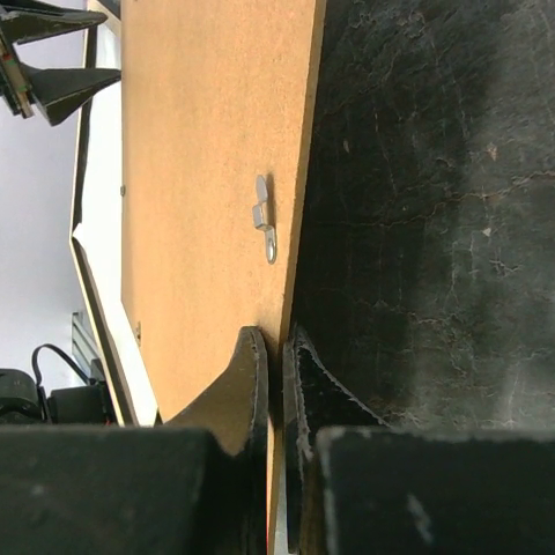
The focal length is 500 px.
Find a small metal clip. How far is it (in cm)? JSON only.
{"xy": [260, 211], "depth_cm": 13.4}
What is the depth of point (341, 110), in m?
0.214
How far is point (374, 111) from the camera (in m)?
0.197
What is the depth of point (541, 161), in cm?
13.8
